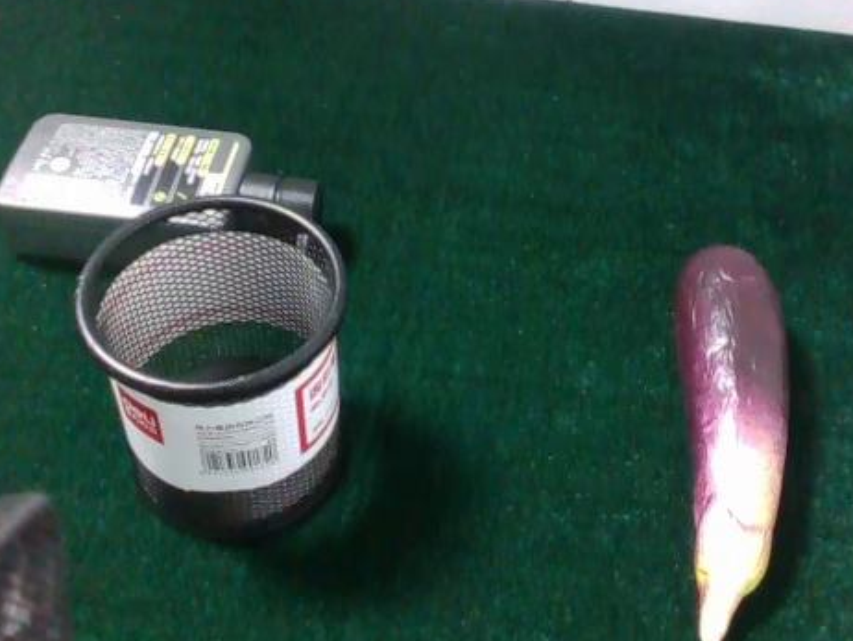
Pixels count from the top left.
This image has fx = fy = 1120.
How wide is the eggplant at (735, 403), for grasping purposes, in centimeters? 3.6
